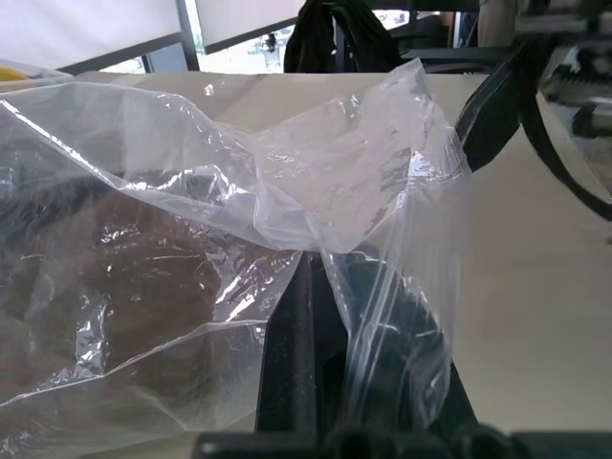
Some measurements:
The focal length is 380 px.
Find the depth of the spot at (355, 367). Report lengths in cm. 6.5 cm or so.
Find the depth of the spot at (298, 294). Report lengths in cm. 7.1 cm or so.
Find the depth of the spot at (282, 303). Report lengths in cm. 7.1 cm or so.
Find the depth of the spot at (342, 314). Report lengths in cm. 6.9 cm or so.
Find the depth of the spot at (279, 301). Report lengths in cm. 7.1 cm or so.
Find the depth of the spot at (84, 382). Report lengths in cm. 12.7 cm or so.
